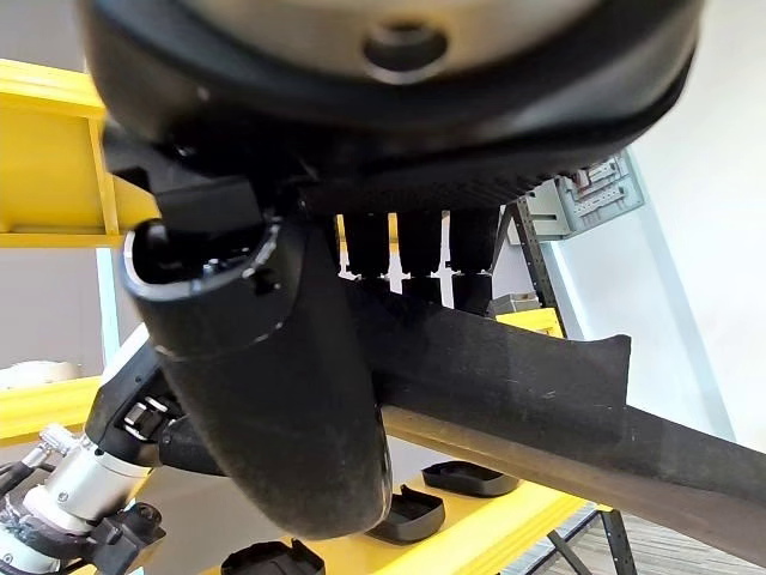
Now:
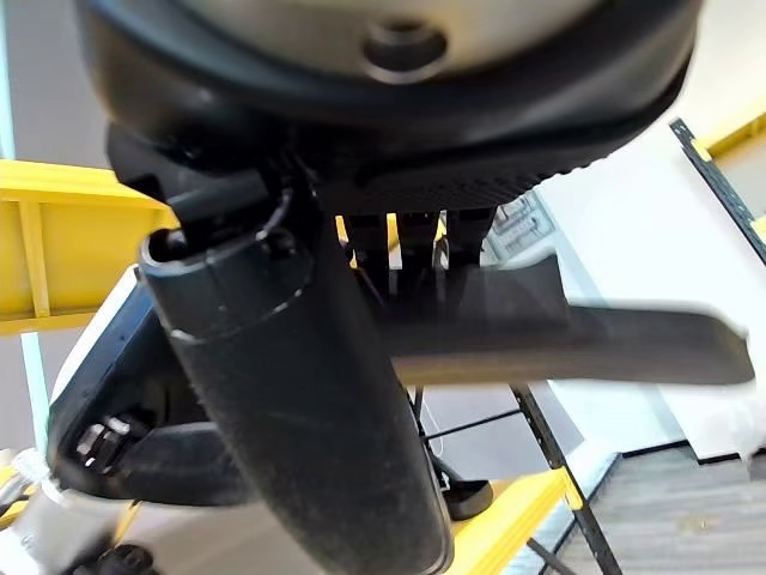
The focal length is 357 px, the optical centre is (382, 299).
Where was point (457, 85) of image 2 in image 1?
on the gripper
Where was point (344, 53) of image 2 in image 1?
on the gripper
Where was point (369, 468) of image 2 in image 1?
on the gripper
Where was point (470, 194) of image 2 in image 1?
on the gripper
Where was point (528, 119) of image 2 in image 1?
on the gripper
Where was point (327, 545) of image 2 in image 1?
on the gripper
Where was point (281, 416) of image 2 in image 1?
on the gripper
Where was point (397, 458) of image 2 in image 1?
on the gripper
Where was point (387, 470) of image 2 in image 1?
on the gripper
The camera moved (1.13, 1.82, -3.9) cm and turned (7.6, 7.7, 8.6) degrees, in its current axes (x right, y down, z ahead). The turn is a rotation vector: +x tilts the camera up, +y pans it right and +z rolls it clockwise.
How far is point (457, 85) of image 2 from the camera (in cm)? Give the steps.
Match in image 1: it moves with the camera, so can't triangulate
Estimated depth ≈ 4.6 cm
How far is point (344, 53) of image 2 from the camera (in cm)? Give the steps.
Match in image 1: it moves with the camera, so can't triangulate
Estimated depth ≈ 4.2 cm
